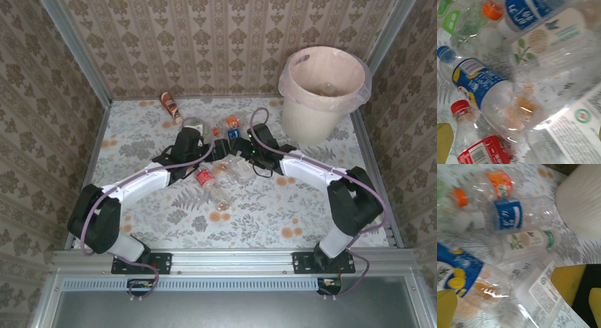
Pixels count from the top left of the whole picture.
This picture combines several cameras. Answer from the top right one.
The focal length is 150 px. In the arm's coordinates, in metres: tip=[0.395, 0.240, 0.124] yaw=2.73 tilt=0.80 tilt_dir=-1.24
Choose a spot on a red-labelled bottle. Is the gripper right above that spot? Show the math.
Red-labelled bottle: at (483, 150)
Where the gripper would land: (559, 116)
Error right in the picture ≈ -0.112 m
Error up in the picture ≈ -0.056 m
Picture right, in the arm's axes = (cos(yaw), sin(yaw)) = (cos(2.73), sin(2.73)) = (-0.916, 0.400)
Picture up, in the arm's axes = (-sin(yaw), cos(yaw)) = (-0.400, -0.916)
Move = error right · picture right + error up · picture up = -0.112 · (-0.916, 0.400) + (-0.056) · (-0.400, -0.916) = (0.125, 0.006) m
Target = tip + move = (0.395, 0.240) + (0.125, 0.006) = (0.520, 0.246) m
Distance to move = √(0.125² + 0.006²) = 0.125 m
Lined up (within 0.02 m)? 0.125 ≥ 0.02, so no
